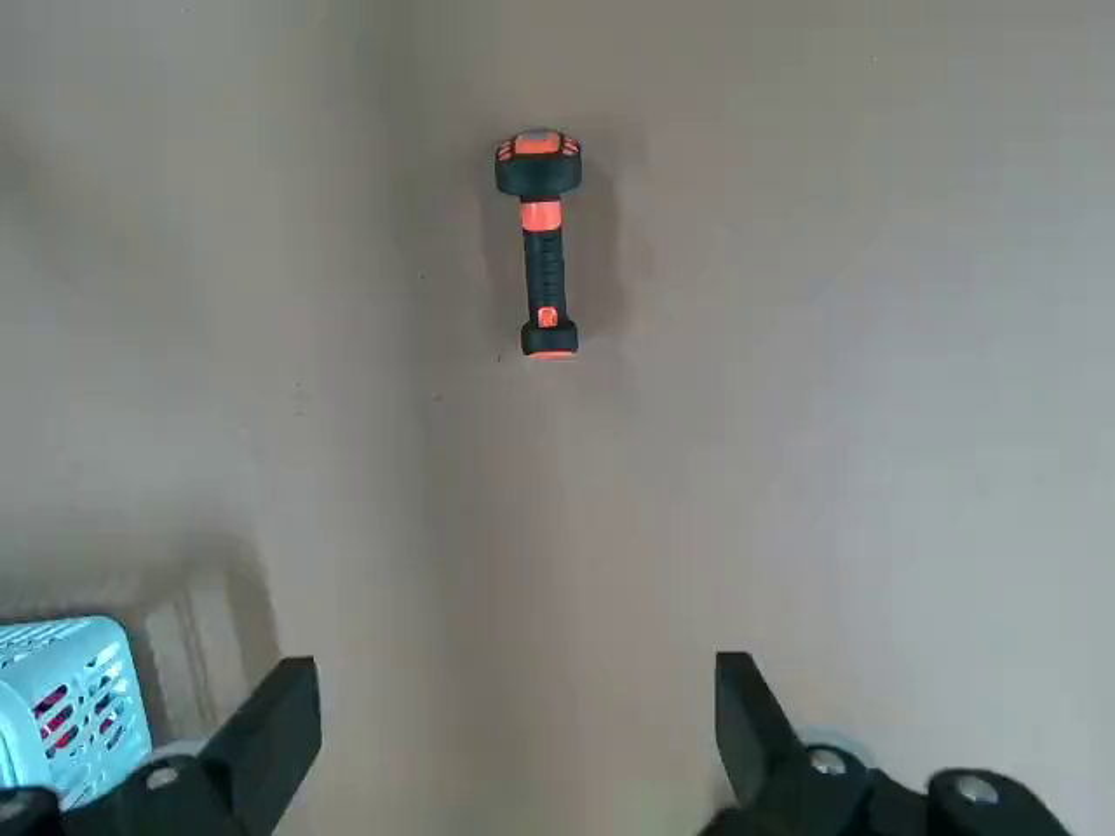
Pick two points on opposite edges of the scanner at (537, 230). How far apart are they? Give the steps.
Physical size ~ 18.0 cm
Edge pixels: (537, 129), (537, 356)
Size in the image = 356 - 129 = 227 px
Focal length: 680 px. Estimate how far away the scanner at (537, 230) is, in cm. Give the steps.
Depth = focal length * physical size / size in the image = 680 * 18.0 / 227 = 53.9 cm
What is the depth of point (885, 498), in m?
0.644
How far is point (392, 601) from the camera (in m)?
0.671
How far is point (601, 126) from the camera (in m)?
0.585
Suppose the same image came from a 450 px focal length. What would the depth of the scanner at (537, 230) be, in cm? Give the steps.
Depth = focal length * physical size / size in the image = 450 * 18.0 / 227 = 35.7 cm
